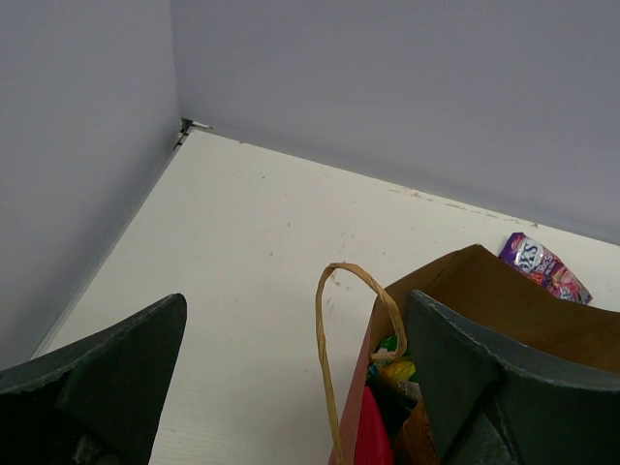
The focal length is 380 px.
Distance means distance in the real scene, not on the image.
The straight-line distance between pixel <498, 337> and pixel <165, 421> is thirty-nine centimetres.
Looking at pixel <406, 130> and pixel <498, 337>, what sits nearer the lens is pixel <498, 337>.
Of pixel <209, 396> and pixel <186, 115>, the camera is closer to pixel <209, 396>.
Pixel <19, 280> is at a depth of forty centimetres.
